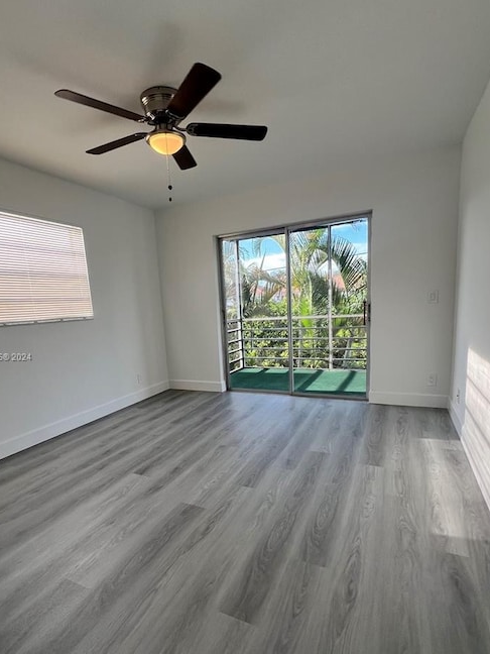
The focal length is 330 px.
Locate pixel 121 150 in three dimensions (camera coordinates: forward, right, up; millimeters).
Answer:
(2862, -1047, 1446)

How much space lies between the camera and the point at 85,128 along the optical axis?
250 cm

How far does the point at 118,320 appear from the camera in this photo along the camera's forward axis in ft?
13.2

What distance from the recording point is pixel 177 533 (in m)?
1.70

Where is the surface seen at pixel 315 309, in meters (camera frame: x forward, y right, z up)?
(5.05, 1.01, 0.22)

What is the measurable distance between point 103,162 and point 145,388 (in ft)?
8.84

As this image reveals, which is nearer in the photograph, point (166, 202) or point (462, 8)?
point (462, 8)

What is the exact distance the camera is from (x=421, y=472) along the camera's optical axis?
2.27 meters

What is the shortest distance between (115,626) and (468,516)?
1.85m

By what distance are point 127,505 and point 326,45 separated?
288 centimetres

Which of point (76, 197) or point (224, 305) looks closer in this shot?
point (76, 197)

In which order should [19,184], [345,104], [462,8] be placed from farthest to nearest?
[19,184]
[345,104]
[462,8]

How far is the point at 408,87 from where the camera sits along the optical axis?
94.6 inches

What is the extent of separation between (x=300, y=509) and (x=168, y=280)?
3645 mm

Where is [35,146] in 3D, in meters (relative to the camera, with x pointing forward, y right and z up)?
(2.72, -1.70, 1.43)

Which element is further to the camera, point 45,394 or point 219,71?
point 45,394

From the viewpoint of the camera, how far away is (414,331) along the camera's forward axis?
3641mm

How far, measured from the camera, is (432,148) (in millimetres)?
3468

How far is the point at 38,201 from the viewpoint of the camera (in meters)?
3.18

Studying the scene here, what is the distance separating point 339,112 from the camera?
2.64m

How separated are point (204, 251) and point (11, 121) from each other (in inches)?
96.9

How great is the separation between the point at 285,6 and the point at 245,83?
0.54 m

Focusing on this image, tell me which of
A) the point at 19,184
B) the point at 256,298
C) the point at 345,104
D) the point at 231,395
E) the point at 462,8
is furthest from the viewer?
the point at 256,298
